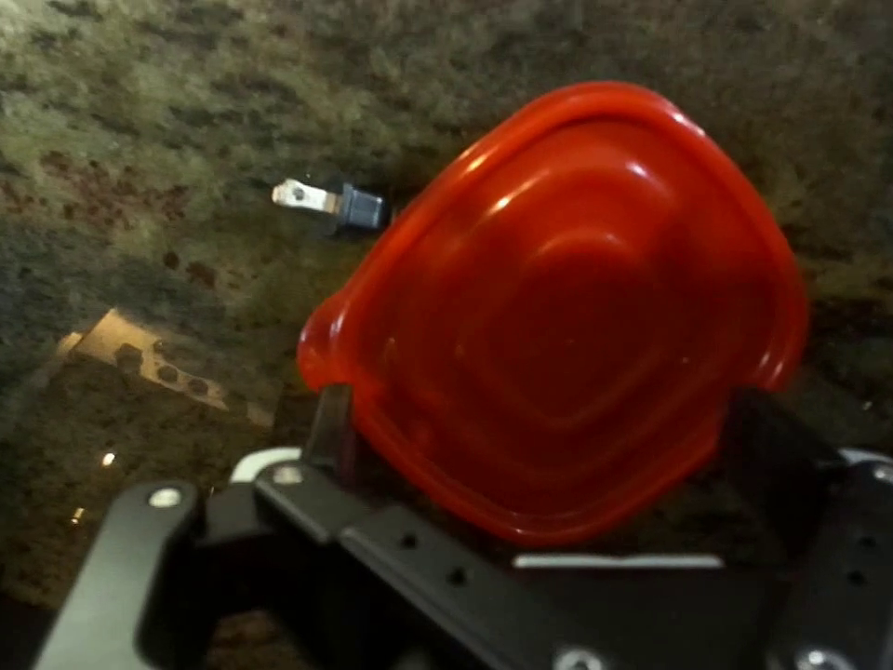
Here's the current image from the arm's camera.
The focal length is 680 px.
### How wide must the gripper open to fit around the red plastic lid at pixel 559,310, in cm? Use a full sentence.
The span of the red plastic lid at pixel 559,310 from edge to edge is 15.5 cm.

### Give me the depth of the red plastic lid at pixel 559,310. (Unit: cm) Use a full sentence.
The camera is separated from the red plastic lid at pixel 559,310 by 24.4 cm.

